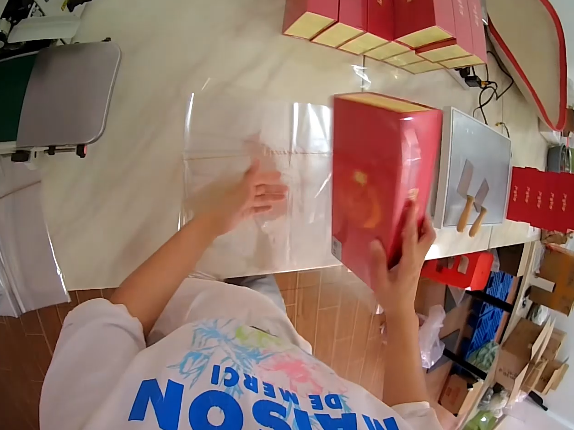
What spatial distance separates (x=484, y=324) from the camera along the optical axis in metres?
2.32

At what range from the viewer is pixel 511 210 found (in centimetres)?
100.0

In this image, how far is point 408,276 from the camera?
1.069ft

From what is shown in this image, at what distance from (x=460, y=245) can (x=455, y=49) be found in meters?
0.71

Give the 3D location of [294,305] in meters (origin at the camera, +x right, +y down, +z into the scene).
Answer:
(0.034, 0.488, 1.473)

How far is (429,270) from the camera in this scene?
1.73 meters

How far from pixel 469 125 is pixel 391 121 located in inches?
21.07

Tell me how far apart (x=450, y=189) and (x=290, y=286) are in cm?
100.2

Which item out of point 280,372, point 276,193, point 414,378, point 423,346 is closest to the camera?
point 280,372

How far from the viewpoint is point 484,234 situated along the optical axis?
96.3 centimetres

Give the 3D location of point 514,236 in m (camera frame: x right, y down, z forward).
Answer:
(1.169, 0.088, 1.104)

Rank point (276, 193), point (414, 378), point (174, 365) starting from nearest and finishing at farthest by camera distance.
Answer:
point (174, 365)
point (414, 378)
point (276, 193)

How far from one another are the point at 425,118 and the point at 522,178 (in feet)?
3.74

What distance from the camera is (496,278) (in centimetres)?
220.5

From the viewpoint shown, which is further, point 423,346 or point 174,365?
point 423,346

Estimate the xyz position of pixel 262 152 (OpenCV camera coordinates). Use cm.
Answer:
(-5.1, -12.6, 55.6)

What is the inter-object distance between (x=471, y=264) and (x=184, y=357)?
70.55 inches

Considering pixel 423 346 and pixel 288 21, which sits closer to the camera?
pixel 288 21

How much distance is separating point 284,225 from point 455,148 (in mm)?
460

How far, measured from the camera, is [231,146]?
53.0 centimetres

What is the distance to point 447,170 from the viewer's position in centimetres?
60.2

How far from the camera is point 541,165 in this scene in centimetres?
114.6
